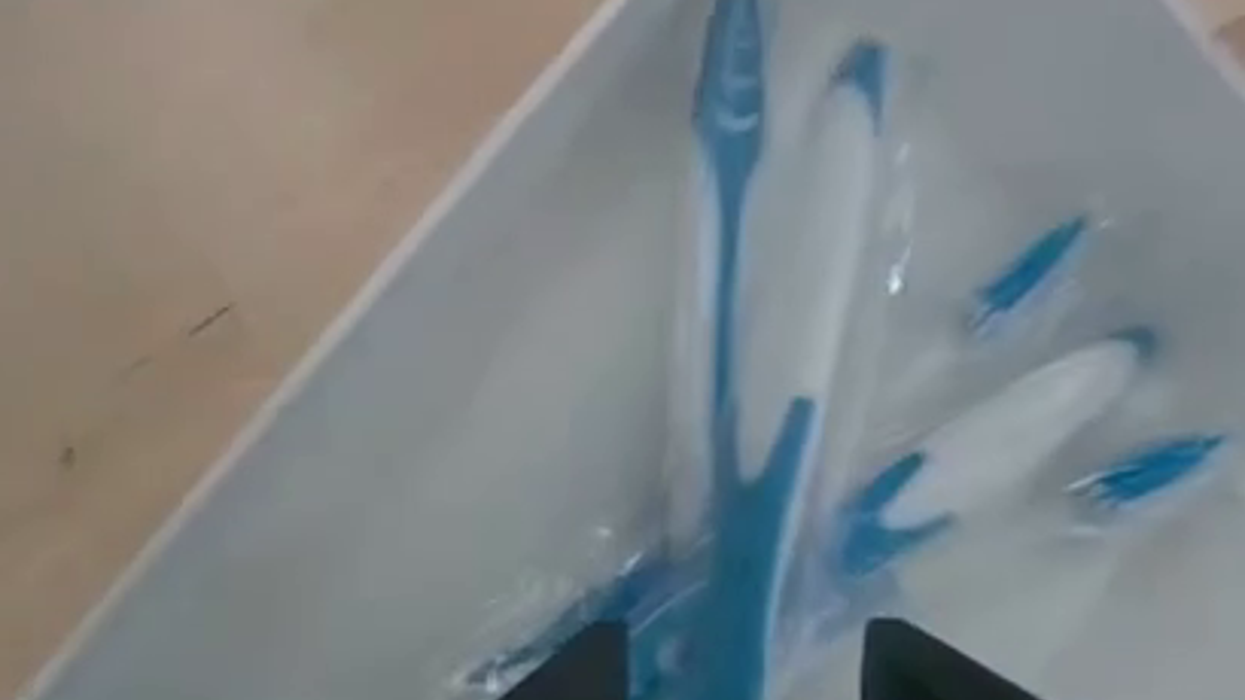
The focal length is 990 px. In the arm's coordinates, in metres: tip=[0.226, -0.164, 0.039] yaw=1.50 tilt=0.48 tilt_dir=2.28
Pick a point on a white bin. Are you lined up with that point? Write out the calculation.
White bin: at (302, 573)
Where the gripper would land: (659, 604)
Gap right in the picture ≈ -0.048 m
Gap up in the picture ≈ 0.005 m
Picture right, in the arm's axes = (cos(yaw), sin(yaw)) = (cos(1.50), sin(1.50)) = (0.071, 0.997)
Picture up, in the arm's axes = (-sin(yaw), cos(yaw)) = (-0.997, 0.071)
Move = gap right × picture right + gap up × picture up = -0.048 × (0.071, 0.997) + 0.005 × (-0.997, 0.071) = (-0.008, -0.048) m
Goal = tip + move = (0.226, -0.164) + (-0.008, -0.048) = (0.218, -0.212) m
Distance to move = √((-0.008)² + (-0.048)²) = 0.049 m
Lined up (within 0.02 m)? 0.049 ≥ 0.02, so no
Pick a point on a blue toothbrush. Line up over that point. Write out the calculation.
Blue toothbrush: at (735, 497)
Where the gripper would land: (659, 604)
Gap right in the picture ≈ 0.012 m
Gap up in the picture ≈ 0.015 m
Picture right, in the arm's axes = (cos(yaw), sin(yaw)) = (cos(1.50), sin(1.50)) = (0.071, 0.997)
Picture up, in the arm's axes = (-sin(yaw), cos(yaw)) = (-0.997, 0.071)
Move = gap right × picture right + gap up × picture up = 0.012 × (0.071, 0.997) + 0.015 × (-0.997, 0.071) = (-0.014, 0.013) m
Goal = tip + move = (0.226, -0.164) + (-0.014, 0.013) = (0.212, -0.151) m
Distance to move = √((-0.014)² + 0.013²) = 0.019 m
Already lined up (within 0.02 m)? 0.019 < 0.02, so yes
